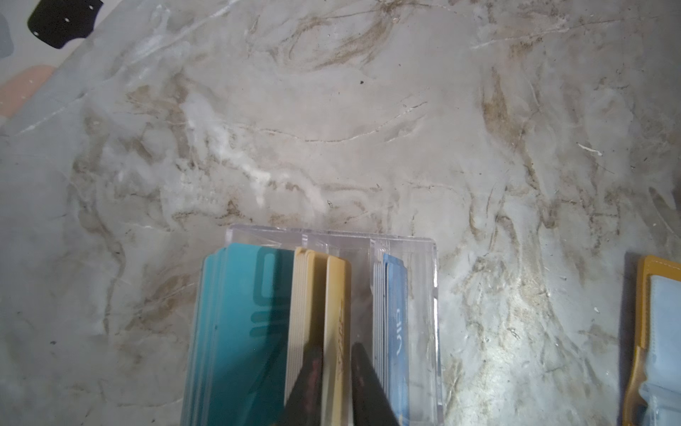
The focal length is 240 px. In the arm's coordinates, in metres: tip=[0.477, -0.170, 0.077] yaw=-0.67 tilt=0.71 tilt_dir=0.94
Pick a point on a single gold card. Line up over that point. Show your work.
Single gold card: at (337, 295)
Going straight down, the gripper lands at: (334, 356)
Gap right in the picture ≈ 0.001 m
Gap up in the picture ≈ 0.024 m
Picture right, in the arm's axes = (cos(yaw), sin(yaw)) = (cos(-0.67), sin(-0.67)) = (0.784, -0.621)
Picture up, in the arm's axes = (-sin(yaw), cos(yaw)) = (0.621, 0.784)
Move = gap right * picture right + gap up * picture up = 0.001 * (0.784, -0.621) + 0.024 * (0.621, 0.784) = (0.016, 0.018) m
New position = tip + move = (0.477, -0.170) + (0.016, 0.018) = (0.493, -0.152) m
Distance to move = sqrt(0.016^2 + 0.018^2) = 0.024 m
Already lined up (within 0.02 m)? 0.024 >= 0.02, so no
